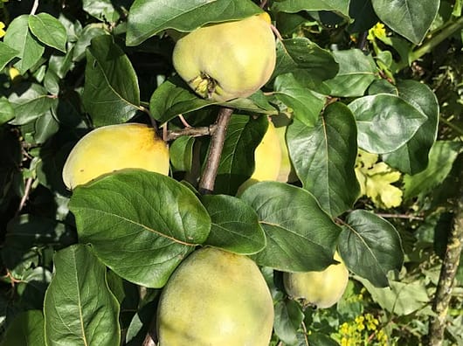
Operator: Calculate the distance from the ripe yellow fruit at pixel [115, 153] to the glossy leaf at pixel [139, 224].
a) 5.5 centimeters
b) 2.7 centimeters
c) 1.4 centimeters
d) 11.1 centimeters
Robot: a) 5.5 centimeters
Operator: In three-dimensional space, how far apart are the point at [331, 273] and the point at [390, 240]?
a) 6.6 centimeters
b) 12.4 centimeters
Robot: a) 6.6 centimeters
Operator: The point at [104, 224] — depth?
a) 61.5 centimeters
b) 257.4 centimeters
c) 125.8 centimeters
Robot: a) 61.5 centimeters
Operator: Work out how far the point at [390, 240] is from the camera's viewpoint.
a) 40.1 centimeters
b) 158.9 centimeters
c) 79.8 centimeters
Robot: c) 79.8 centimeters
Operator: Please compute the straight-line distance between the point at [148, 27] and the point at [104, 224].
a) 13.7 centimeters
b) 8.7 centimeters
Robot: a) 13.7 centimeters
